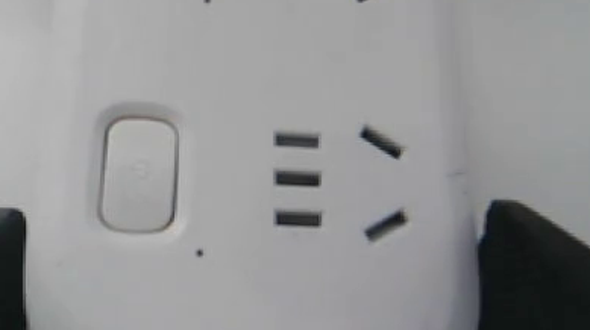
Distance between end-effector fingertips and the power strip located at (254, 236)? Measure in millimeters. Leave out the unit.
10
